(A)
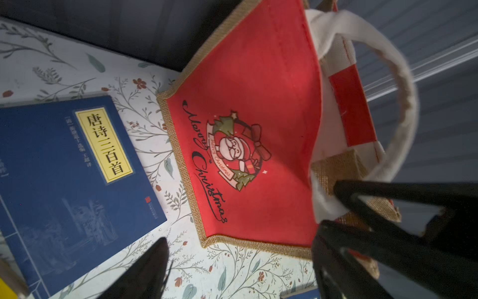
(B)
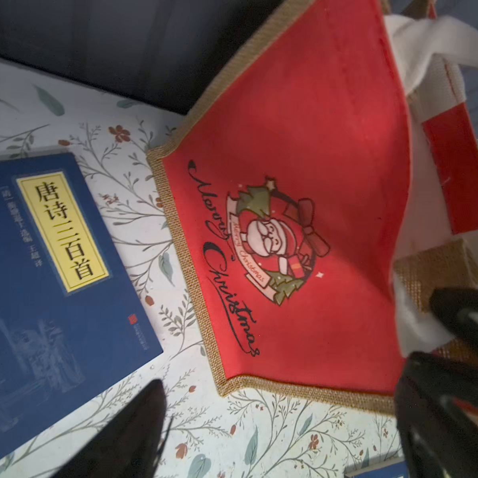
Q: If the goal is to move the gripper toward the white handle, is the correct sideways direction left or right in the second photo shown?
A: right
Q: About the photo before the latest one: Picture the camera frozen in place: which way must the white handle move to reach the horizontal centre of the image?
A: left
